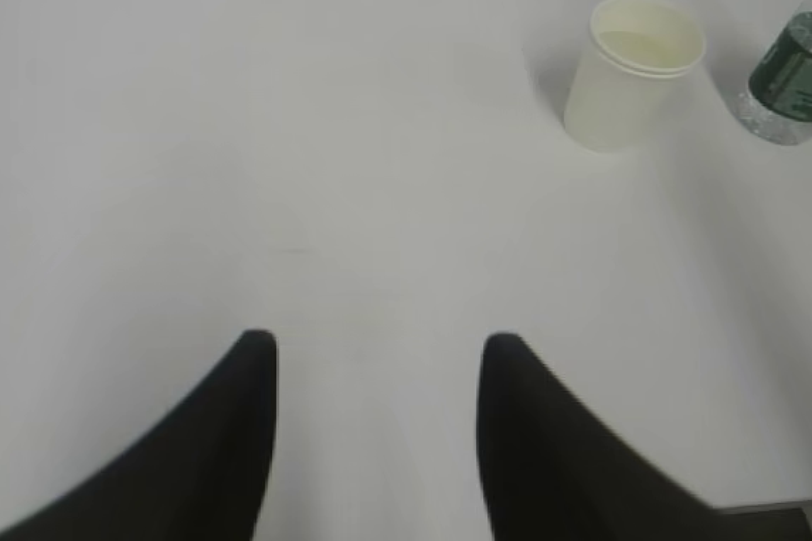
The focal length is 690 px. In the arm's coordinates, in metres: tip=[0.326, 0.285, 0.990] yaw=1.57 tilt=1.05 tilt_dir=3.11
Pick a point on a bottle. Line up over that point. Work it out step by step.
Bottle: pixel (791, 80)
Where the gripper would land: below the image
Error right in the image ≈ 0.281 m
Error up in the image ≈ 0.293 m
Image right, in the arm's axes = (cos(yaw), sin(yaw)) = (cos(1.57), sin(1.57)) = (0.001, 1.000)
Image up, in the arm's axes = (-sin(yaw), cos(yaw)) = (-1.000, 0.001)
Move = error right × image right + error up × image up = 0.281 × (0.001, 1.000) + 0.293 × (-1.000, 0.001) = (-0.293, 0.281) m
New position = tip + move = (0.326, 0.285) + (-0.293, 0.281) = (0.033, 0.566) m
Distance to move = √((-0.293)² + 0.281²) = 0.406 m
Lined up before moving (within 0.02 m)? 0.406 ≥ 0.02, so no
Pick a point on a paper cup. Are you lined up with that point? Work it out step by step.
Paper cup: pixel (631, 71)
Where the gripper would land: below the image
Error right in the image ≈ 0.156 m
Error up in the image ≈ 0.257 m
Image right, in the arm's axes = (cos(yaw), sin(yaw)) = (cos(1.57), sin(1.57)) = (0.001, 1.000)
Image up, in the arm's axes = (-sin(yaw), cos(yaw)) = (-1.000, 0.001)
Move = error right × image right + error up × image up = 0.156 × (0.001, 1.000) + 0.257 × (-1.000, 0.001) = (-0.257, 0.156) m
New position = tip + move = (0.326, 0.285) + (-0.257, 0.156) = (0.069, 0.441) m
Distance to move = √((-0.257)² + 0.156²) = 0.301 m
Lined up (within 0.02 m)? 0.301 ≥ 0.02, so no
